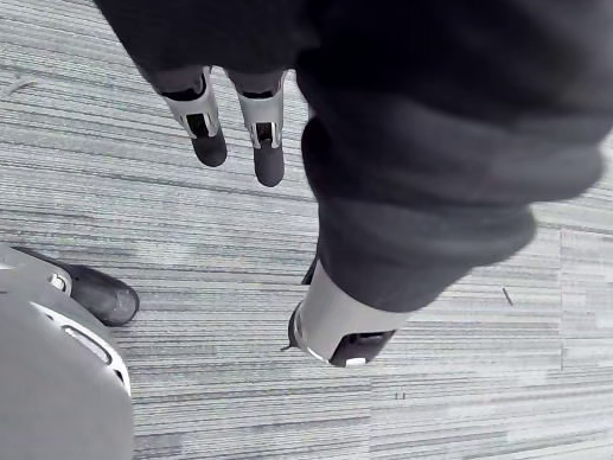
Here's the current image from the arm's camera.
> How much distance lies between the spot at pixel column 350, row 326 and the spot at pixel column 601, row 255, point to point?
(1) 239.2 centimeters
(2) 92.5 centimeters
(3) 384.8 centimeters
(4) 148.8 centimeters
(2) 92.5 centimeters
> How much distance lies between the spot at pixel column 355, row 299 and the spot at pixel column 605, row 33, point to point?
(1) 7.6 centimeters
(2) 5.1 centimeters
(3) 11.4 centimeters
(4) 3.4 centimeters
(1) 7.6 centimeters
> How much distance lies between the spot at pixel column 84, row 275 and the spot at pixel column 101, row 345, point to point?
(1) 28.7 centimeters
(2) 57.5 centimeters
(3) 115.2 centimeters
(4) 14.3 centimeters
(1) 28.7 centimeters
> 3 centimeters: is the spot at pixel column 605, row 33 farther than that from the camera?
(1) No
(2) Yes
(2) Yes
